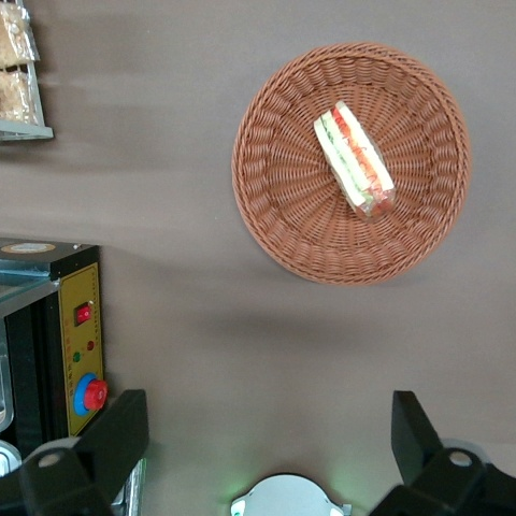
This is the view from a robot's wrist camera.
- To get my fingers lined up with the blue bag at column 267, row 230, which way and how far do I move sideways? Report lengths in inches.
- I can't find the blue bag in this picture.
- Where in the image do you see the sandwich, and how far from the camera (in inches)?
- column 354, row 159, 19 inches
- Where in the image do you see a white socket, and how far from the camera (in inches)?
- This photo doesn't show any white socket.
